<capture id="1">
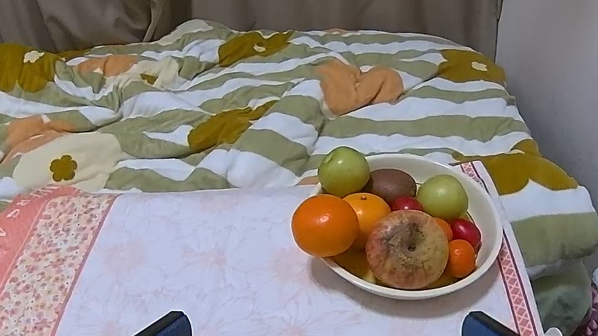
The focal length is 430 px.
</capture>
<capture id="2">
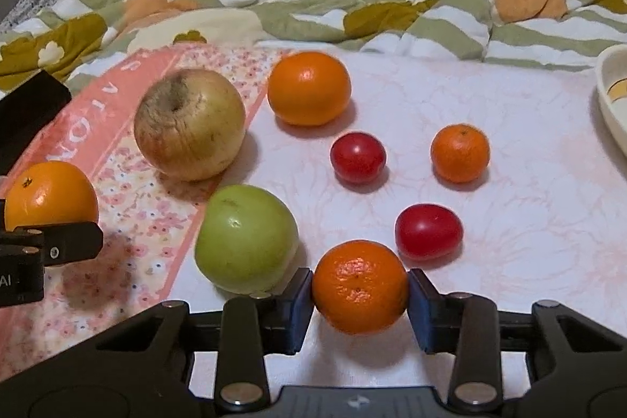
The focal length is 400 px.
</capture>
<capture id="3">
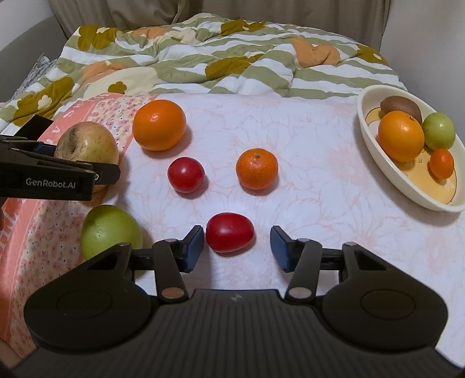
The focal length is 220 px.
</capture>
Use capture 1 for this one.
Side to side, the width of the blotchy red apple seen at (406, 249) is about 7 cm.
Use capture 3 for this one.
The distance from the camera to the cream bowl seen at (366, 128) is 18 cm.
